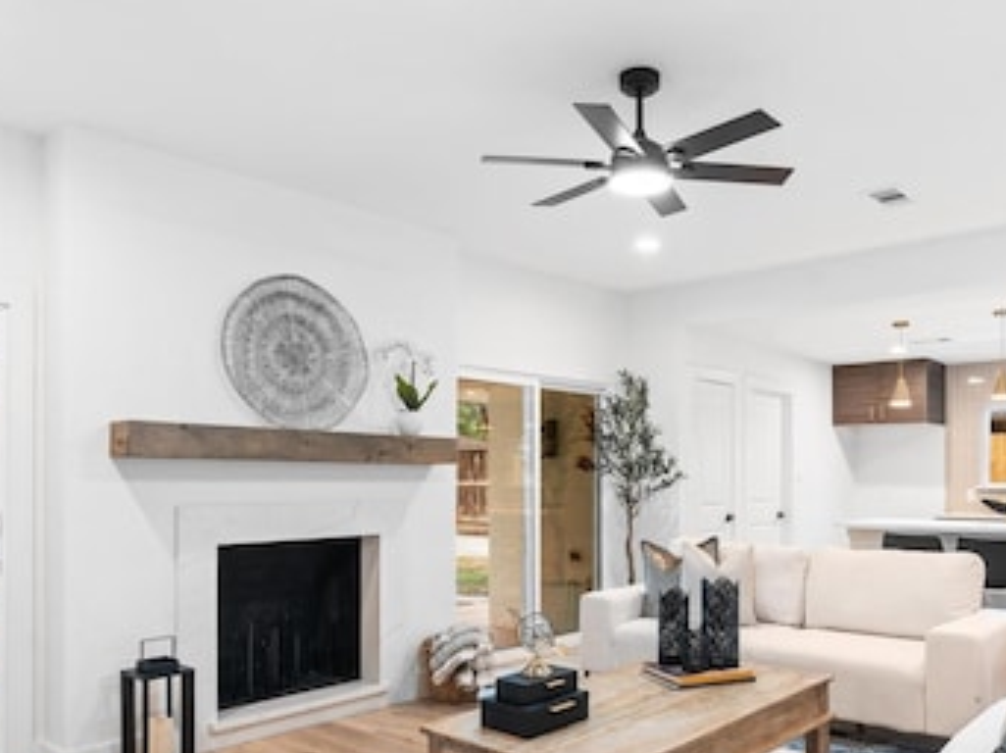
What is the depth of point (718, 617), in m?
3.512
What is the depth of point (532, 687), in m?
2.809
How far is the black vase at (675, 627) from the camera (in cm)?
354.7
